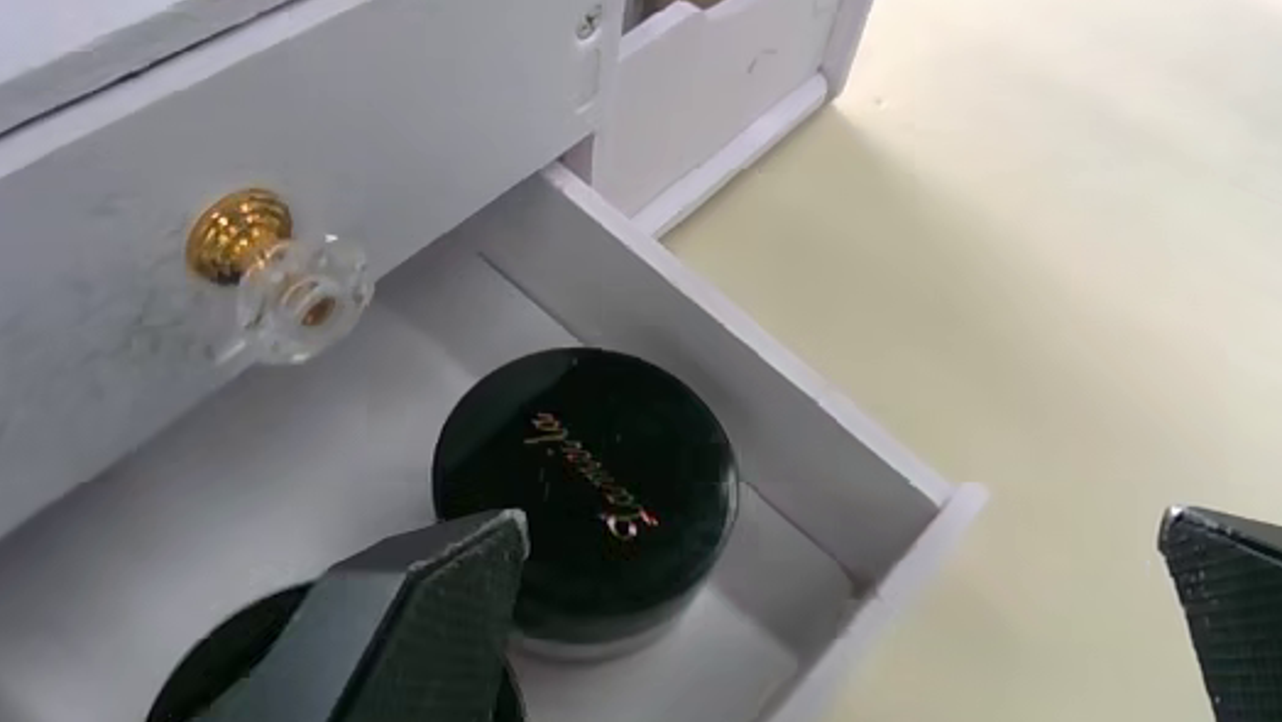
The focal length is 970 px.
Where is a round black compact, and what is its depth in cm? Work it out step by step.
Pixel: (593, 441)
Edge pixels: (512, 363), (675, 619)
Apparent size = sqrt((675 - 512)^2 + (619 - 363)^2) = 303 px
Physical size ≈ 5.3 cm
Distance from the camera = focal length * physical size / apparent size = 970 * 5.3 / 303 = 17.0 cm
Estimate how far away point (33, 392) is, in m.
0.11
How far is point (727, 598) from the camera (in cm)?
19.4
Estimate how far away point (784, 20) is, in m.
0.23
